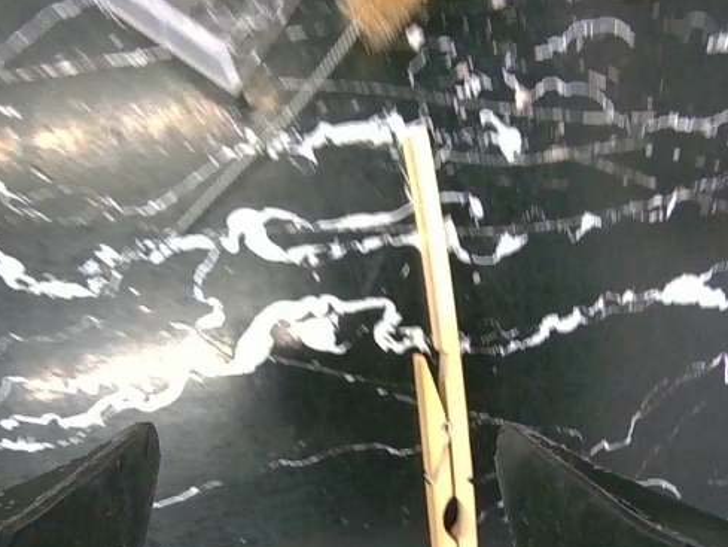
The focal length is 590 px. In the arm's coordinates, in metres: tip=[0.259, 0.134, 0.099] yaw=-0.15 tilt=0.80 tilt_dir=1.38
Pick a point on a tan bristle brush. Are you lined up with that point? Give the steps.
Tan bristle brush: at (380, 29)
Spot straight below the gripper: (319, 390)
Offset right in the picture ~ 0.025 m
Offset up in the picture ~ 0.138 m
Picture right, in the arm's axes = (cos(yaw), sin(yaw)) = (cos(-0.15), sin(-0.15)) = (0.989, -0.149)
Picture up, in the arm's axes = (-sin(yaw), cos(yaw)) = (0.149, 0.989)
Move = offset right * picture right + offset up * picture up = 0.025 * (0.989, -0.149) + 0.138 * (0.149, 0.989) = (0.045, 0.133) m
New position = tip + move = (0.259, 0.134) + (0.045, 0.133) = (0.304, 0.267) m
Distance to move = sqrt(0.045**2 + 0.133**2) = 0.140 m
Lined up (within 0.02 m)? 0.140 >= 0.02, so no
